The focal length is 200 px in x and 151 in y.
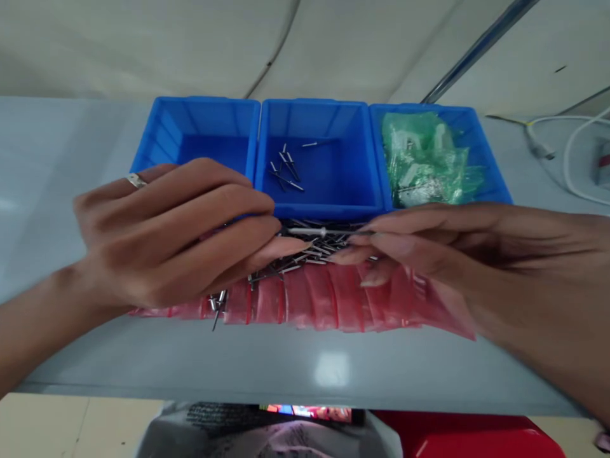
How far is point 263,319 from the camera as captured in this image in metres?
0.148

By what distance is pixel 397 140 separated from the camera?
184 mm

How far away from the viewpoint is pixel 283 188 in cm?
20.3

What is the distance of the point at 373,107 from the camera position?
7.79 inches

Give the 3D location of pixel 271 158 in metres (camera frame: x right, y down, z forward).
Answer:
(-0.036, -0.100, 0.209)

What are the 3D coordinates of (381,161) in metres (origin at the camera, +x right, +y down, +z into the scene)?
(0.061, -0.074, 0.178)

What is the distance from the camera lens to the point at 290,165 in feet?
0.696

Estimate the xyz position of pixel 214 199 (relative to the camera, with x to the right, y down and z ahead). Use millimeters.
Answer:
(-35, -15, 73)

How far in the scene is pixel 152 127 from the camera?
0.494 ft

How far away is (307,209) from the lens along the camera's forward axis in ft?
0.494

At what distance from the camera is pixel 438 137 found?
0.632ft

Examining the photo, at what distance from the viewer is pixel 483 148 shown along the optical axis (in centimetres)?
20.3
